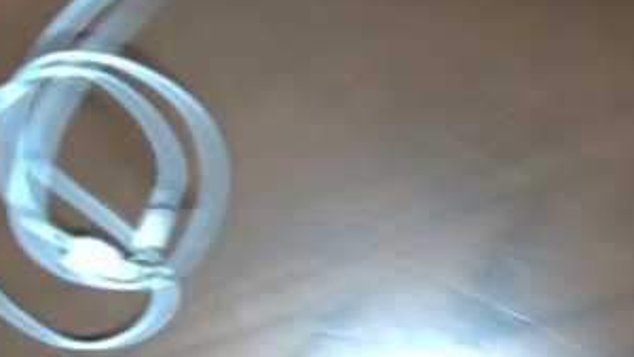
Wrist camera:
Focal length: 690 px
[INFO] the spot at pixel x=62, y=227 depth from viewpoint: 289 mm
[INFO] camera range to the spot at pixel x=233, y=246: 282 mm
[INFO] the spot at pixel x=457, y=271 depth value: 275 mm
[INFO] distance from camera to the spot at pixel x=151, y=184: 283 mm
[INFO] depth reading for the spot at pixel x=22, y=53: 282 mm
